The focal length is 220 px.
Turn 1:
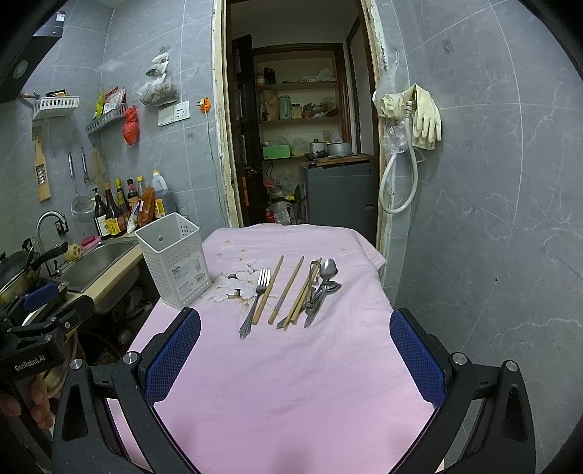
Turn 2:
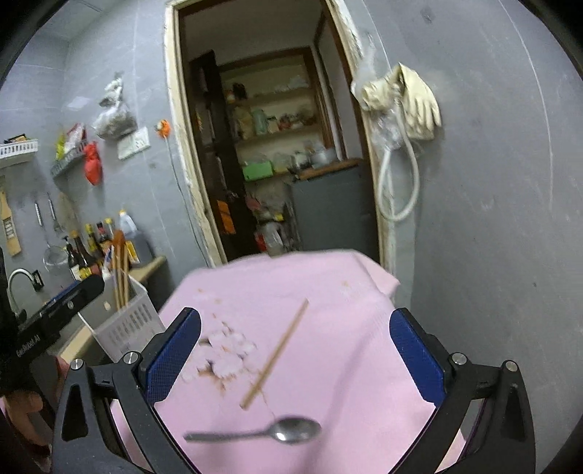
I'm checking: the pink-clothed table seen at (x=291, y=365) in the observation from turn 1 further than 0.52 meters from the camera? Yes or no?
No
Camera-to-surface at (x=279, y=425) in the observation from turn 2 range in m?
About 0.196 meters
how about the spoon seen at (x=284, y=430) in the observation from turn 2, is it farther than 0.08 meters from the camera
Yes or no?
Yes
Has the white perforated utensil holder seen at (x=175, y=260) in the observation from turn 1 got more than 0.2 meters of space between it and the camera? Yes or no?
Yes
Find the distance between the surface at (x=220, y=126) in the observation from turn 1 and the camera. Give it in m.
About 0.847 meters
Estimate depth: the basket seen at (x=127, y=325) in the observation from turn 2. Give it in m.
About 0.240 meters
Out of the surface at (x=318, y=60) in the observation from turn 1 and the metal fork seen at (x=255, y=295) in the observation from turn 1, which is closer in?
The metal fork seen at (x=255, y=295) in the observation from turn 1
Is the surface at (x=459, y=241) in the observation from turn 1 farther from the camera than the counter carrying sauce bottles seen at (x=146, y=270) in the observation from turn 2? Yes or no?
No
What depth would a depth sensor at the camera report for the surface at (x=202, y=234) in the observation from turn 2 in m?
About 0.847 meters
